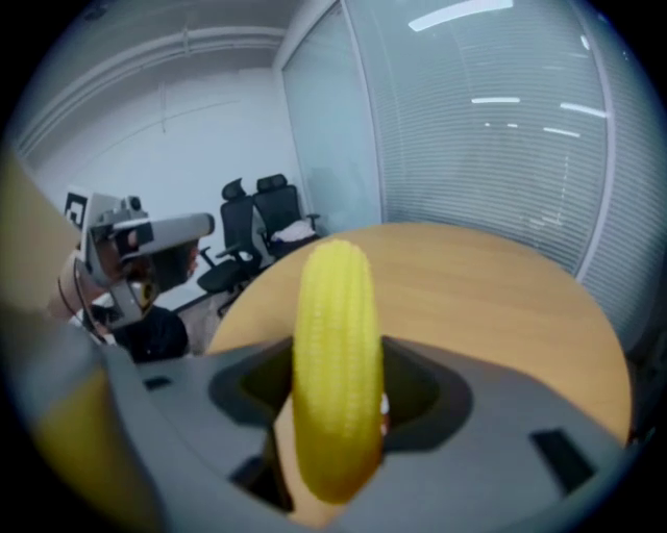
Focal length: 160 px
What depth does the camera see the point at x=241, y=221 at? 1.31 metres.
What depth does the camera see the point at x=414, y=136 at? 0.60 metres.
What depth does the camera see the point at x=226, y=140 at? 1.22 metres.
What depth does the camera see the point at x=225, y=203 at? 1.33 metres.
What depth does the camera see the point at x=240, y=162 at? 1.40 metres.
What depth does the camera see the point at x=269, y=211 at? 1.63 metres.
